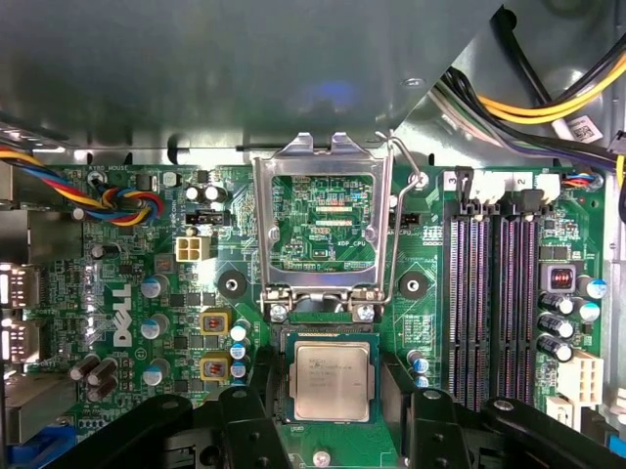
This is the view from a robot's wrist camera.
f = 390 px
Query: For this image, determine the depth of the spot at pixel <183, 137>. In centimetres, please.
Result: Approx. 14.7 cm.
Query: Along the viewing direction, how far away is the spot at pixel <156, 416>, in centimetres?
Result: Approx. 9.5 cm.
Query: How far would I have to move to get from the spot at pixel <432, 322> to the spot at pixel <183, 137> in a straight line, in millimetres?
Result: Approx. 124 mm.
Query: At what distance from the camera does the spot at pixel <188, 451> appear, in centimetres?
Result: Approx. 9.6 cm.
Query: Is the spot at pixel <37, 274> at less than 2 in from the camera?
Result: No.
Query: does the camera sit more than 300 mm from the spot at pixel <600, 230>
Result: No.
